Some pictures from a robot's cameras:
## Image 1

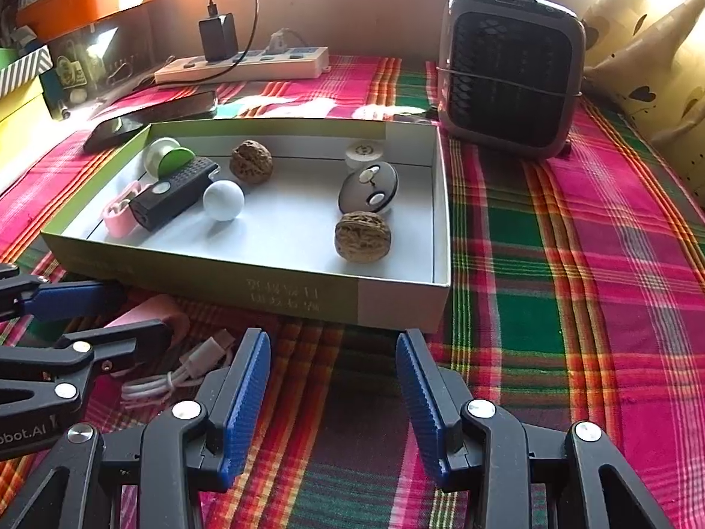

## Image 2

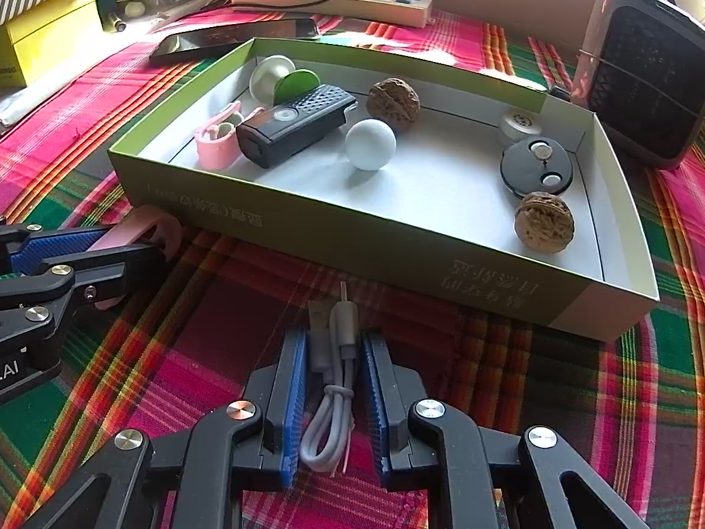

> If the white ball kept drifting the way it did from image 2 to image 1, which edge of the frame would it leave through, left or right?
left
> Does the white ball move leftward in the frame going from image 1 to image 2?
no
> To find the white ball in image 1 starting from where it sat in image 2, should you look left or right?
left
